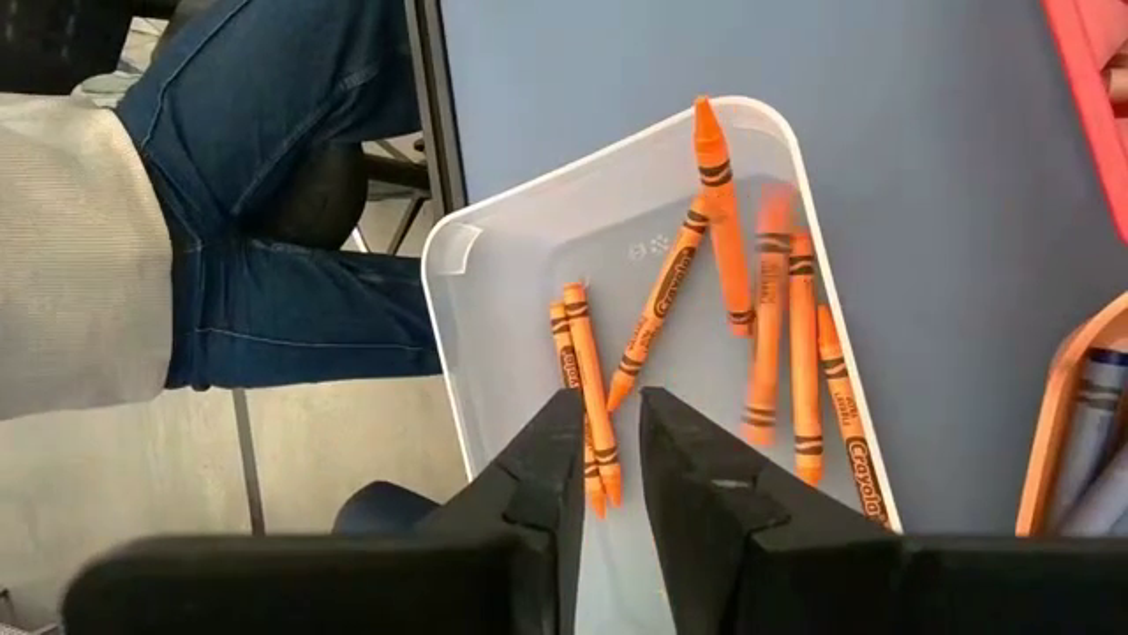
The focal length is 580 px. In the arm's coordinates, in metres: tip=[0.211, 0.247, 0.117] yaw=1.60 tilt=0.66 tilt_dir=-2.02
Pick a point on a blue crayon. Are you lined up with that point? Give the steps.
Blue crayon: pixel (1086, 447)
Spot straight below the gripper: (770, 351)
Gap right in the image ≈ 0.083 m
Gap up in the image ≈ -0.019 m
Image right, in the arm's axes = (cos(yaw), sin(yaw)) = (cos(1.60), sin(1.60)) = (-0.029, 1.000)
Image up, in the arm's axes = (-sin(yaw), cos(yaw)) = (-1.000, -0.029)
Move = gap right × image right + gap up × image up = 0.083 × (-0.029, 1.000) + (-0.019) × (-1.000, -0.029) = (0.017, 0.084) m
Goal = tip + move = (0.211, 0.247) + (0.017, 0.084) = (0.228, 0.331) m
Length of the move = √(0.017² + 0.084²) = 0.086 m
Lined up (within 0.02 m)? 0.086 ≥ 0.02, so no
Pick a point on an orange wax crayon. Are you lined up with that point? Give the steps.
Orange wax crayon: pixel (577, 309)
Spot straight below the gripper: (770, 351)
Gap right in the image ≈ -0.077 m
Gap up in the image ≈ 0.012 m
Image right, in the arm's axes = (cos(yaw), sin(yaw)) = (cos(1.60), sin(1.60)) = (-0.029, 1.000)
Image up, in the arm's axes = (-sin(yaw), cos(yaw)) = (-1.000, -0.029)
Move = gap right × image right + gap up × image up = -0.077 × (-0.029, 1.000) + 0.012 × (-1.000, -0.029) = (-0.010, -0.077) m
Goal = tip + move = (0.211, 0.247) + (-0.010, -0.077) = (0.201, 0.170) m
Length of the move = √((-0.010)² + (-0.077)²) = 0.078 m
Lined up (within 0.02 m)? 0.078 ≥ 0.02, so no
